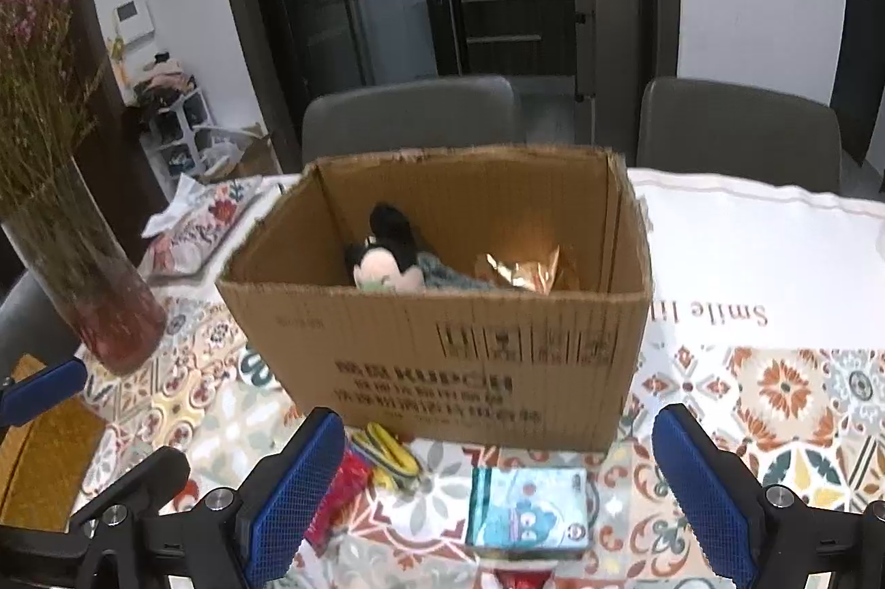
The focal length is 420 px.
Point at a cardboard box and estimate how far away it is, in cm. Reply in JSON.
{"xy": [522, 370], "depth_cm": 20.2}
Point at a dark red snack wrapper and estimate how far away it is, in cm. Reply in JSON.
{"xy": [522, 587], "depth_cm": 19.5}
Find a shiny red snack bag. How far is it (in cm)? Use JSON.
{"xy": [355, 471], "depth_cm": 24.5}
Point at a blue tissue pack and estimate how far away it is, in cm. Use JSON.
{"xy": [530, 508], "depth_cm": 22.2}
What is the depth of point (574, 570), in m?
0.213
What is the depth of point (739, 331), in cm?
32.7
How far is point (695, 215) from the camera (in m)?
0.451
